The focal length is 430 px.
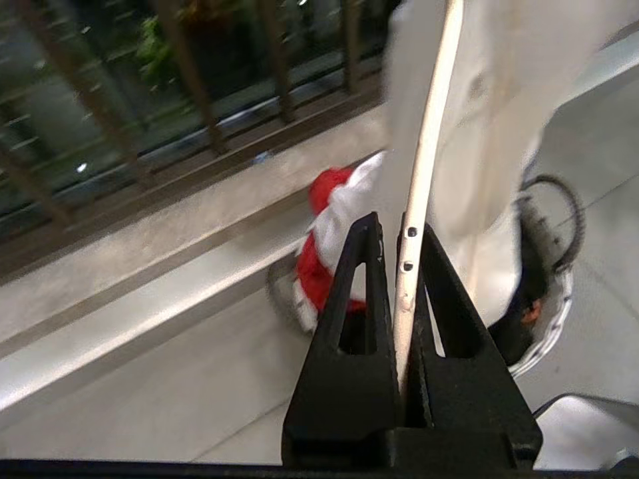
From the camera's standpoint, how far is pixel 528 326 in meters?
0.568

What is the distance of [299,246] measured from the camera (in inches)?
35.87

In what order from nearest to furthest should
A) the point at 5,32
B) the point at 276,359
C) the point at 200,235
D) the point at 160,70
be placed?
1. the point at 5,32
2. the point at 160,70
3. the point at 200,235
4. the point at 276,359

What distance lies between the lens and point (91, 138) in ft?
2.013

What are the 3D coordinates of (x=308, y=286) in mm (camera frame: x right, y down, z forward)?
(-14, 64, 592)

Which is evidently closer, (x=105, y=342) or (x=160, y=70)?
(x=160, y=70)

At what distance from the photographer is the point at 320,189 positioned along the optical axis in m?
0.628

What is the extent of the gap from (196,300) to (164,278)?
109mm

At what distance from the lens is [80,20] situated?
19.51 inches

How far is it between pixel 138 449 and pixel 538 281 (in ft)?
2.555

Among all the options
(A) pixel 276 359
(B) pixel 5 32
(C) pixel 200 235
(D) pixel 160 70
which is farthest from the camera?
(A) pixel 276 359

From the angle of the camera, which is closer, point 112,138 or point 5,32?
point 5,32

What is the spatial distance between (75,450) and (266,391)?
0.369 m

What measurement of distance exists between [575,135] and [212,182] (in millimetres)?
934

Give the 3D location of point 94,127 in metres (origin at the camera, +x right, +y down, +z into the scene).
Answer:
(-0.302, -0.151, 0.605)

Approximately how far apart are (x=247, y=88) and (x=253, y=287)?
423 mm

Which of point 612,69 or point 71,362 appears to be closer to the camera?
point 71,362

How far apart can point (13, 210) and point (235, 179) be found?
0.319 m

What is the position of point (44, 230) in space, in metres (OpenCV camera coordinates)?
(-0.415, -0.013, 0.682)

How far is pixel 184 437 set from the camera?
0.827m

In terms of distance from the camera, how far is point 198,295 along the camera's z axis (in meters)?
0.884

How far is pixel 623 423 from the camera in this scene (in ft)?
1.757

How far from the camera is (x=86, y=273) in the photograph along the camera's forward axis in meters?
0.700
